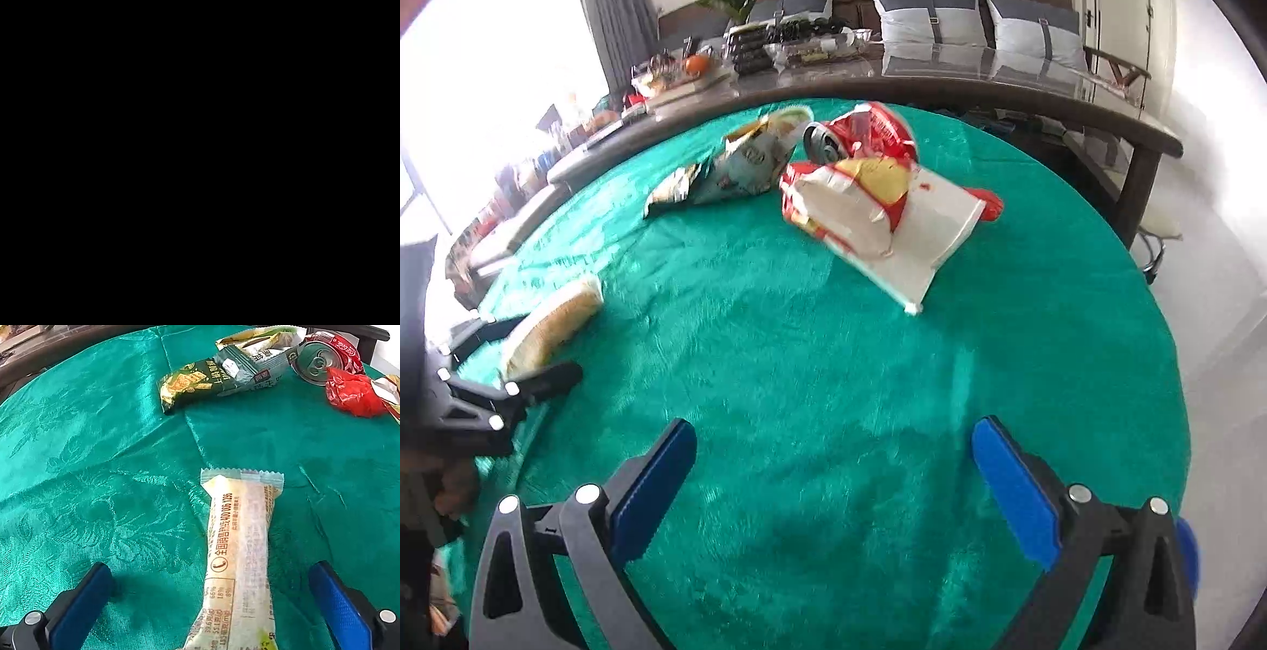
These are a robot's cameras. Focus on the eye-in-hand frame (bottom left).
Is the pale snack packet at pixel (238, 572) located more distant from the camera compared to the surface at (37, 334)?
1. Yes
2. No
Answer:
2
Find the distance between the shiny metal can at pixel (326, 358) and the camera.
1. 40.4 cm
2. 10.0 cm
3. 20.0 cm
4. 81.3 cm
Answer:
3
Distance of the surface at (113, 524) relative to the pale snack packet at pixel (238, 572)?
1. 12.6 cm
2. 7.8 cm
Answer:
2
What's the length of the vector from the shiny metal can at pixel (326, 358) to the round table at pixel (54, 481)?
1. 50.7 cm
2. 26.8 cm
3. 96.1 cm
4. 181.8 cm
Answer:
2
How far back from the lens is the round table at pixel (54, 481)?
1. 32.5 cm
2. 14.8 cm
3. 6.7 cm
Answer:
2
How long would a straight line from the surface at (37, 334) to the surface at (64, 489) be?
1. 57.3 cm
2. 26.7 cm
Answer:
1
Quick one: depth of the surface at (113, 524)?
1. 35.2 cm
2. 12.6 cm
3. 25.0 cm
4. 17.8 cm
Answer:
2
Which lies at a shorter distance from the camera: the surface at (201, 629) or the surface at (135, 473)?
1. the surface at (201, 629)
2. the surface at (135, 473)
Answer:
1
